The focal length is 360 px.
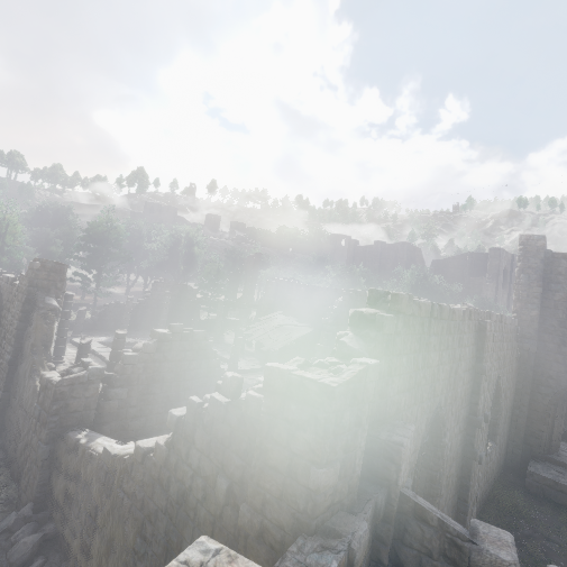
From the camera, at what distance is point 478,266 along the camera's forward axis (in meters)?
49.5

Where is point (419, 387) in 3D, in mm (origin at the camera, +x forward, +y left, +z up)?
(8687, -3272, -2477)

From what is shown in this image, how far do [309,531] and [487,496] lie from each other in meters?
15.9

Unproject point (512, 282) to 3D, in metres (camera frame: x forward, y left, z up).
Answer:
(46.18, -30.24, 0.23)

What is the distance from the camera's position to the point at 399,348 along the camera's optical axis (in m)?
7.47

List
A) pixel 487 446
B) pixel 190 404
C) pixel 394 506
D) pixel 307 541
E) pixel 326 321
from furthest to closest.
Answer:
pixel 326 321
pixel 487 446
pixel 190 404
pixel 394 506
pixel 307 541

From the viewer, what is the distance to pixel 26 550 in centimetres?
1021

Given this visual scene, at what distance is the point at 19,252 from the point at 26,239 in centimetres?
2000

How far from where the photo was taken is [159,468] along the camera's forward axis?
27.2ft

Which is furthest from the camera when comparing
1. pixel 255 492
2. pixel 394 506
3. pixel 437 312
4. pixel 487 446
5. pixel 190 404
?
pixel 487 446

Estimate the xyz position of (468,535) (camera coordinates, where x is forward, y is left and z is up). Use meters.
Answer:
(6.43, -3.22, -4.33)

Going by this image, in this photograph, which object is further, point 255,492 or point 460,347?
point 460,347

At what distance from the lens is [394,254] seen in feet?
162

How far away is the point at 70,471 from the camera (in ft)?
35.8

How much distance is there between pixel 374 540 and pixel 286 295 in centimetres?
2605

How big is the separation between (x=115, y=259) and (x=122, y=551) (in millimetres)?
35828

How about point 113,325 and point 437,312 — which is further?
point 113,325

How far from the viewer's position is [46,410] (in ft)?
38.7

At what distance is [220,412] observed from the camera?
23.1 feet

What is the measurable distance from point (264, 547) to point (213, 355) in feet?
36.8

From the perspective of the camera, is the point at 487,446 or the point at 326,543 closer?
the point at 326,543

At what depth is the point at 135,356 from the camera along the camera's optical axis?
13.7 m

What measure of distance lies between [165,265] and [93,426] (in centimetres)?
4563
